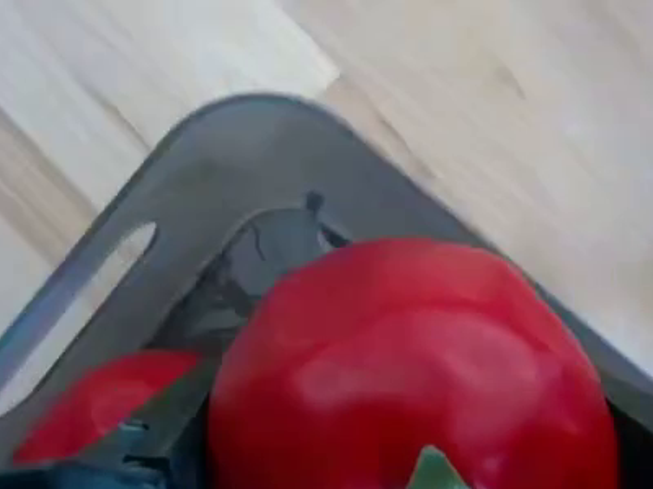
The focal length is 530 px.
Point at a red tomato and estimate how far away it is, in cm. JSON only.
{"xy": [405, 351], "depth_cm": 6.9}
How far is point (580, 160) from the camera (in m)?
0.201
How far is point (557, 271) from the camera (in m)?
0.202
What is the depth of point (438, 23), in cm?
19.2
